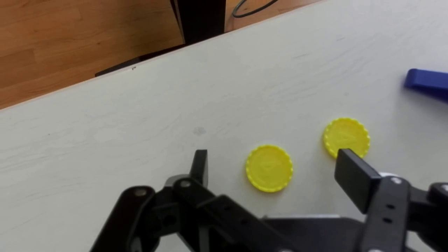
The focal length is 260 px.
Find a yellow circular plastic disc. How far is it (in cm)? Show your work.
Location: (268, 163)
Edges: (245, 168), (292, 168)
Span in pixels = 292 - 245 = 47 px
True span ≈ 3.2 cm
Distance from the camera = focal length · true span / span in pixels = 260 · 3.2 / 47 = 17.7 cm
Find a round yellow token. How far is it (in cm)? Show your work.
Location: (345, 133)
Edges: (323, 138), (369, 137)
Span in pixels = √((369 - 323)² + (138 - 137)²) = 46 px
True span ≈ 3.3 cm
Distance from the camera = focal length · true span / span in pixels = 260 · 3.3 / 46 = 18.7 cm
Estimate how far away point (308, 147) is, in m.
0.18
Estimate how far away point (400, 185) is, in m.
0.11
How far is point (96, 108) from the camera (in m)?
0.19
